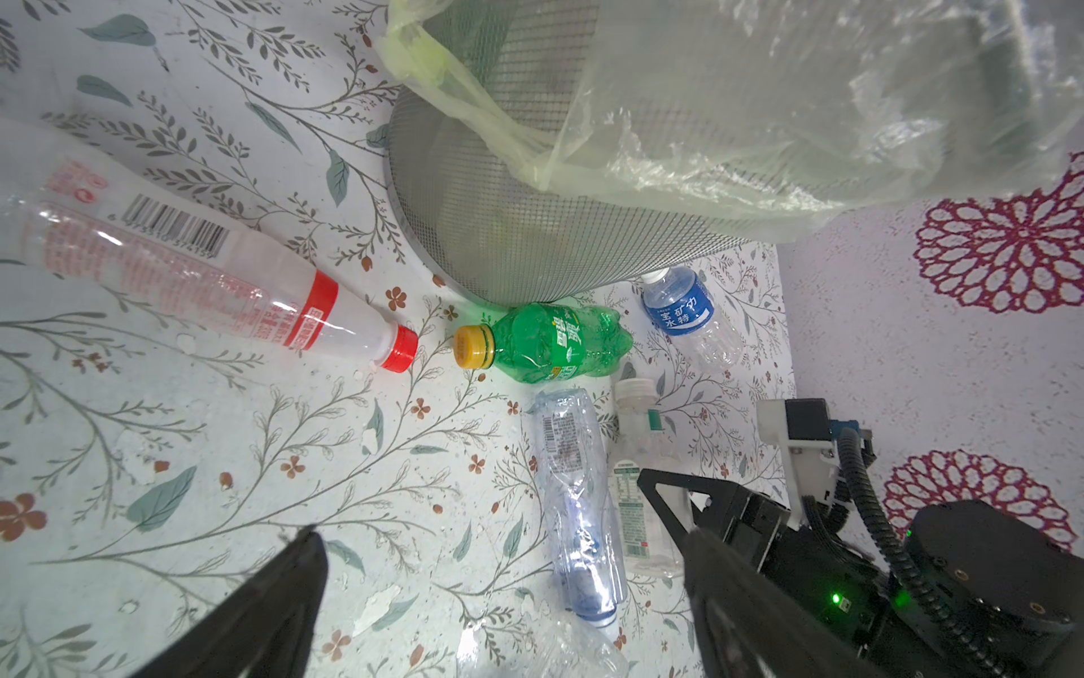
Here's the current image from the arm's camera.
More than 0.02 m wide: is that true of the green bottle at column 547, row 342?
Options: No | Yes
Yes
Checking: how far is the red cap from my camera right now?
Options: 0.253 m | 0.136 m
0.253 m
